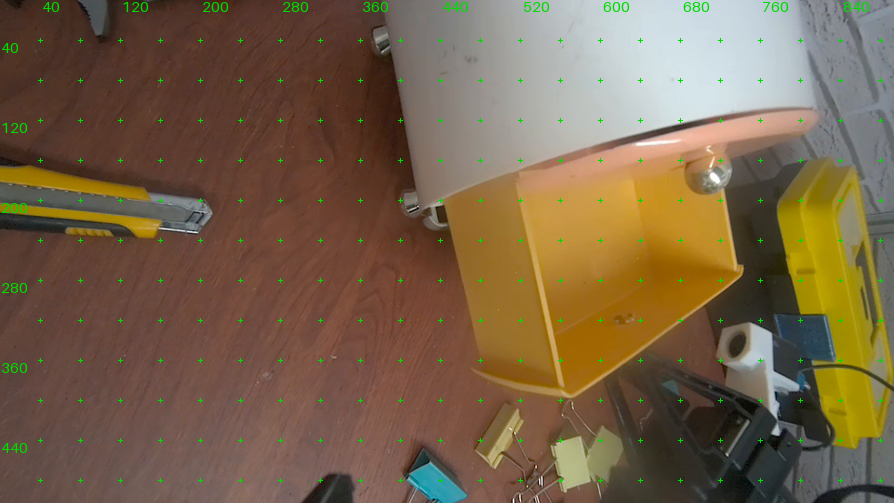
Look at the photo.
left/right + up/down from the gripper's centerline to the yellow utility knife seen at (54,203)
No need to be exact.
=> Left 23 cm, then up 2 cm
